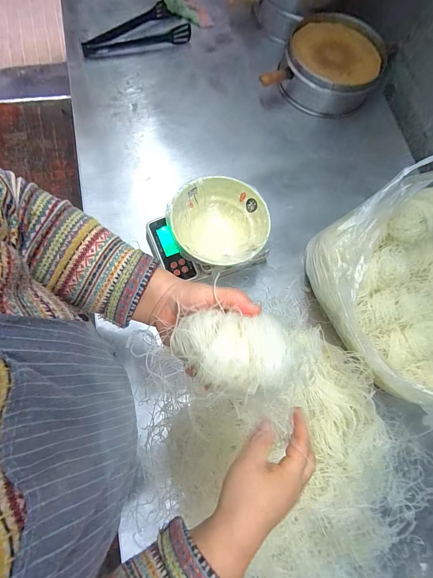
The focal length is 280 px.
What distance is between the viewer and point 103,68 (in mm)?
732

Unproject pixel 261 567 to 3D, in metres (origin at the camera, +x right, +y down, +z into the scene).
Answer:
(0.065, 0.419, 0.386)

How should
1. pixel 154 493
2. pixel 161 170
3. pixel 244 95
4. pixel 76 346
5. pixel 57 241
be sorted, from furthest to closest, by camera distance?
pixel 244 95 → pixel 161 170 → pixel 154 493 → pixel 57 241 → pixel 76 346

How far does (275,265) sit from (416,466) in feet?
1.444

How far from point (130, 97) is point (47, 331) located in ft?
2.342

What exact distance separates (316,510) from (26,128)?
2.090 metres

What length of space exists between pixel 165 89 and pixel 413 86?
0.588 m

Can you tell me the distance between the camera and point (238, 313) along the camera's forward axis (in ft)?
0.844

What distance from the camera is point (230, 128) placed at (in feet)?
2.323

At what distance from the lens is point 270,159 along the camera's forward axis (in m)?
0.706

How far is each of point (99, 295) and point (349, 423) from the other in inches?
16.80

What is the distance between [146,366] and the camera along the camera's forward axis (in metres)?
0.499

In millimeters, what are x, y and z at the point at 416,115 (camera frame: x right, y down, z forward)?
(469, -404, 785)

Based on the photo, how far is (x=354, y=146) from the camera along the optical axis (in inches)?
29.49

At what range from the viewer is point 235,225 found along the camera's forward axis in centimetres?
56.2

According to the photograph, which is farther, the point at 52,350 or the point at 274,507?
the point at 274,507

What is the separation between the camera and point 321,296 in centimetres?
54.6

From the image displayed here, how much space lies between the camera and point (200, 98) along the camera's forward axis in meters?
0.738

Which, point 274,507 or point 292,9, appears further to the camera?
point 292,9

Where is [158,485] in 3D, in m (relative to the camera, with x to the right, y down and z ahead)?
(-0.101, 0.334, 0.431)

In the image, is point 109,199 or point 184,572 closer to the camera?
point 184,572

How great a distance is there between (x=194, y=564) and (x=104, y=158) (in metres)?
0.721

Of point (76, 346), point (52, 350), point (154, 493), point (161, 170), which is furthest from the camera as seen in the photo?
point (161, 170)
